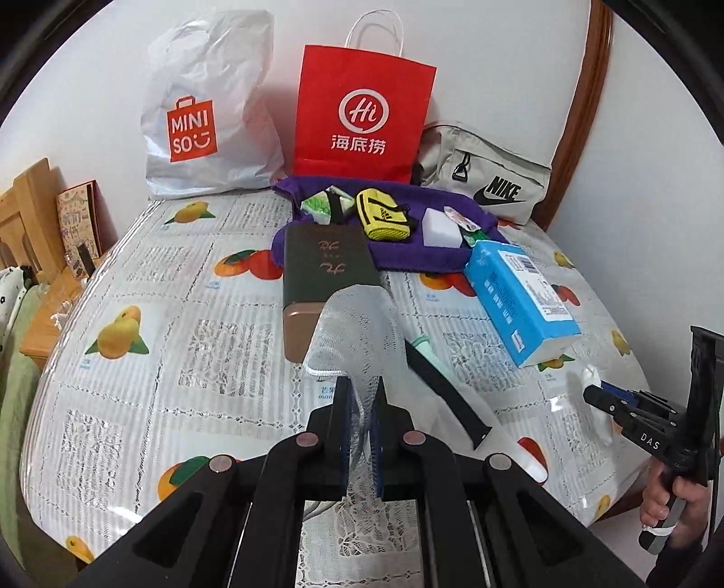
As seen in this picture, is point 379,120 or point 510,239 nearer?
point 379,120

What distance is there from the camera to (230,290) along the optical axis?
26.9 cm

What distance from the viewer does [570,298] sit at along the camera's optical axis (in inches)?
15.28

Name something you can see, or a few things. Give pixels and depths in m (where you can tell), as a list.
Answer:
- yellow pouch (383,220): 0.362 m
- table (136,317): 0.219 m
- dark green box (324,267): 0.221 m
- purple towel (435,253): 0.323 m
- red paper bag (362,118): 0.392 m
- thin white mesh cloth (358,335)

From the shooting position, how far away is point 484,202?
51.0cm

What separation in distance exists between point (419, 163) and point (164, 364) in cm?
54.2

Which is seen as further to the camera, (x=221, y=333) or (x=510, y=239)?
(x=510, y=239)

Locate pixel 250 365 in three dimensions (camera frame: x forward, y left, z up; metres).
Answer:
(0.217, 0.089, -0.042)

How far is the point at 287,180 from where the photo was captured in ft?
1.28

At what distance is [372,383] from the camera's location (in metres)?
0.13

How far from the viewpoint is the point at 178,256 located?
290 mm

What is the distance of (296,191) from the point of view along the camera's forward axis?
373mm

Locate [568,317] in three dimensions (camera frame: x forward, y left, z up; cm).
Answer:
(25.5, -24.4, -0.4)

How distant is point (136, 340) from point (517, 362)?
1.282ft

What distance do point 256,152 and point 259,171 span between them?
37 millimetres

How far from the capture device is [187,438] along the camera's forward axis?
0.16 meters

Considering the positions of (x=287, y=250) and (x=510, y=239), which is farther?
(x=510, y=239)

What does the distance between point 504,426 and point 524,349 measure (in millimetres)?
86
